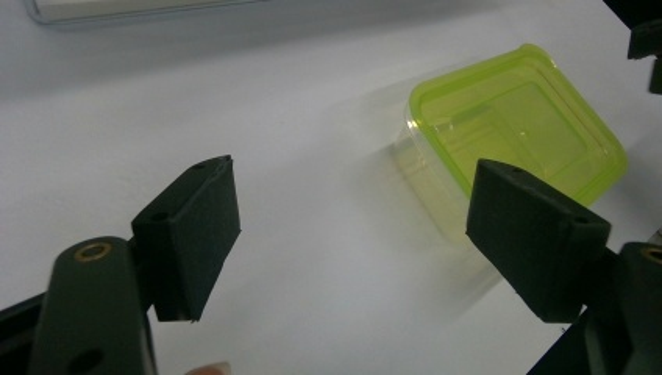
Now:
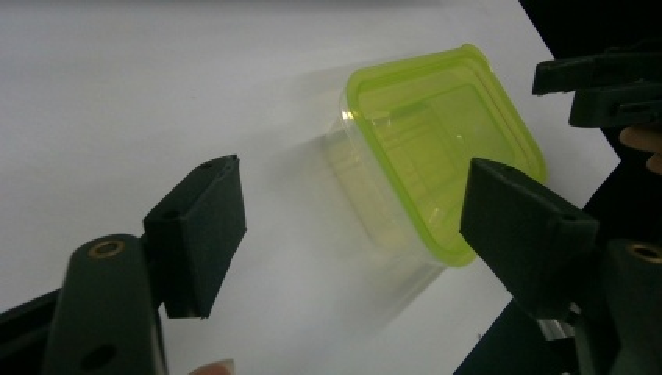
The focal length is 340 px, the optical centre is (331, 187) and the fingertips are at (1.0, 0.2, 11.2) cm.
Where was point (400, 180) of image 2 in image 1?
[466, 179]
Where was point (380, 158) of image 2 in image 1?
[445, 160]
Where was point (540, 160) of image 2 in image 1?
[620, 151]
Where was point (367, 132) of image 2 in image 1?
[431, 137]
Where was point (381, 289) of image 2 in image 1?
[453, 282]
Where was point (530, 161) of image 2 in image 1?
[606, 153]
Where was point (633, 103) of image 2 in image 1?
out of view
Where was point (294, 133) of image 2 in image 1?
[365, 144]
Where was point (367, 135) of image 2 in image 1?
[432, 140]
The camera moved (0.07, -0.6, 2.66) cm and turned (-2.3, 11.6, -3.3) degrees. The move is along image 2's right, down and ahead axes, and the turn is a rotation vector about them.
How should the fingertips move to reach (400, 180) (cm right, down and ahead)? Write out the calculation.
Match in image 1: (466, 179)
Lens distortion: small, but the shift is too small to rely on once the turn is undone
Depth by eye ≈ 16.3 cm
Right of the camera = (x - centre x) · depth / focal length = (400 - 331) · 16.3 / 340 = 3.3 cm
Down from the camera = (y - centre y) · depth / focal length = (180 - 187) · 16.3 / 340 = -0.3 cm
Offset = (right, down, depth) - fingertips = (3.3, -0.3, 16.3) - (1.0, 0.2, 11.2) = (2.3, -0.5, 5.1) cm
If I closed now, would that point be between the fingertips? no
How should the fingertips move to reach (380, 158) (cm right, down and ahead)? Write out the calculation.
Match in image 1: (445, 160)
Lens distortion: small
Corrected for the turn = (445, 160) rotated by (2.3, -11.6, 3.3) degrees = (374, 152)
Shift in x = 374 - 380 = -6 px, too small to triangulate
Depth by eye ≈ 16.1 cm
Right of the camera = (x - centre x) · depth / focal length = (380 - 331) · 16.1 / 340 = 2.3 cm
Down from the camera = (y - centre y) · depth / focal length = (158 - 187) · 16.1 / 340 = -1.4 cm
Offset = (right, down, depth) - fingertips = (2.3, -1.4, 16.1) - (1.0, 0.2, 11.2) = (1.3, -1.6, 4.9) cm
If I closed now, would that point be between the fingertips? no
